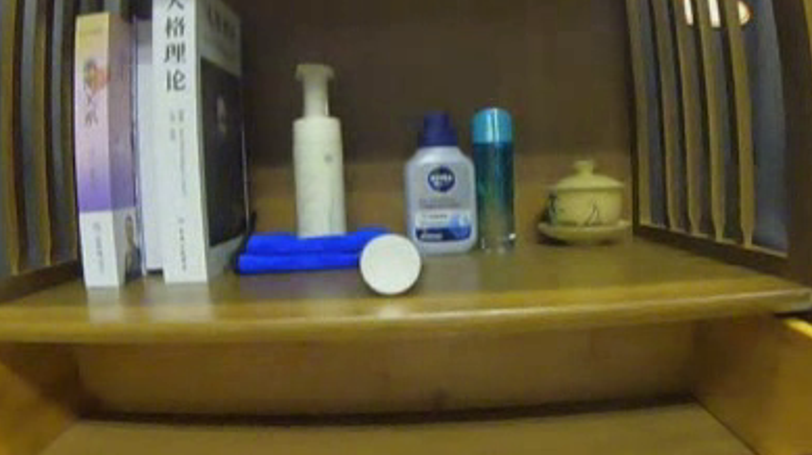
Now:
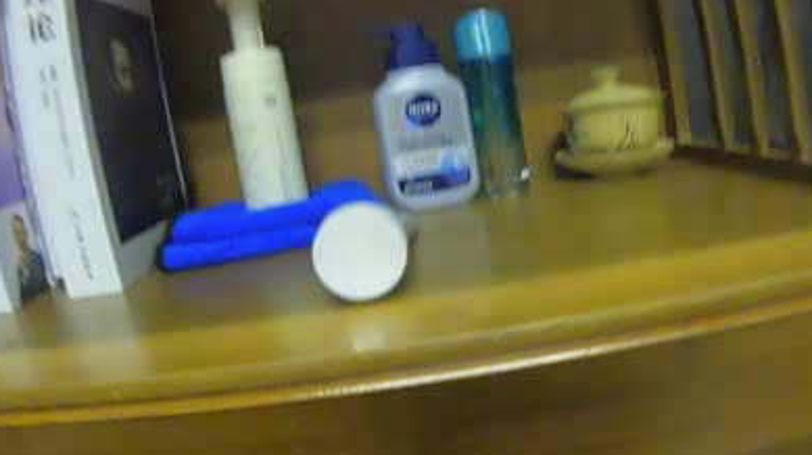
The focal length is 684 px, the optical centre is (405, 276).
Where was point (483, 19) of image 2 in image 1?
[495, 114]
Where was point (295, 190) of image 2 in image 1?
[338, 228]
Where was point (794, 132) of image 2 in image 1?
[716, 220]
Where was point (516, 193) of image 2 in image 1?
[504, 249]
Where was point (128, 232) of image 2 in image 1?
[214, 241]
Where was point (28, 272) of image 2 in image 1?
[130, 261]
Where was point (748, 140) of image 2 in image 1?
[685, 224]
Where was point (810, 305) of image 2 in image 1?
[665, 318]
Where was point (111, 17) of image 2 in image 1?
[219, 77]
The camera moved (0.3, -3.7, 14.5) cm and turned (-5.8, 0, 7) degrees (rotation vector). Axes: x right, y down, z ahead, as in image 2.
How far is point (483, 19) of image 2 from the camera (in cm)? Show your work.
Same point in image 1: (495, 114)
Lens distortion: too large to triangulate
Depth by eye ≈ 41.8 cm
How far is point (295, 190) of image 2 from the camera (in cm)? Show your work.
Same point in image 1: (338, 228)
Lens distortion: too large to triangulate
Depth by eye ≈ 44.7 cm
